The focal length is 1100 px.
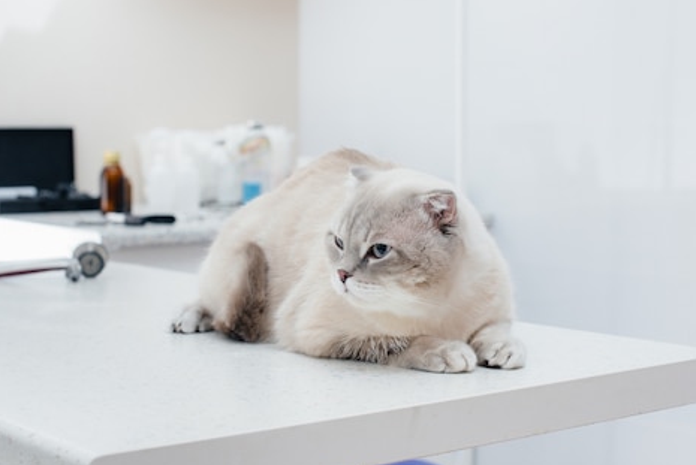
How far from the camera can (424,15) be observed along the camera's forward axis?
320 centimetres

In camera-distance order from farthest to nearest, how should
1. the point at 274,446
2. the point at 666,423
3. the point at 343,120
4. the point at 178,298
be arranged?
the point at 343,120, the point at 666,423, the point at 178,298, the point at 274,446

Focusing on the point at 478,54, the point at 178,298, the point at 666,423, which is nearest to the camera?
the point at 178,298

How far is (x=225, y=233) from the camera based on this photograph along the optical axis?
4.47 ft

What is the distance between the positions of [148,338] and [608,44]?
1.74 meters

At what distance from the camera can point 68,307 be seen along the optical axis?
1.43 metres

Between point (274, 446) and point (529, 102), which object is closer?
point (274, 446)

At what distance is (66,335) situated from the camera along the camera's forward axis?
47.8 inches

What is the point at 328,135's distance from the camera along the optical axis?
3628mm

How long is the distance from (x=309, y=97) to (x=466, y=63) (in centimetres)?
82

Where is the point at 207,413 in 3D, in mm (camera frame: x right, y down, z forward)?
(-105, 135, 824)

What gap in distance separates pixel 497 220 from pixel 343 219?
1881mm

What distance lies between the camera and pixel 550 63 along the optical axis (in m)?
2.77

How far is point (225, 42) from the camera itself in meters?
3.56

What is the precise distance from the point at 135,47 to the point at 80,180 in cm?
44

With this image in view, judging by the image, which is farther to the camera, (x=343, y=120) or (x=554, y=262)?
(x=343, y=120)

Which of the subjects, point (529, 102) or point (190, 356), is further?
point (529, 102)

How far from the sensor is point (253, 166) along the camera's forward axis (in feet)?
10.9

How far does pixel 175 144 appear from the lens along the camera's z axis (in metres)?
3.31

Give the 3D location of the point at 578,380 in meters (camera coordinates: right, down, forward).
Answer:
(0.20, 0.13, 0.94)

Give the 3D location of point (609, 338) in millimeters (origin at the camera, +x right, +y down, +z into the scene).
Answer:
(282, 115, 1182)

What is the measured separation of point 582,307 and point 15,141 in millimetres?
1624

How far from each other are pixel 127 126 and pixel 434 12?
98 centimetres
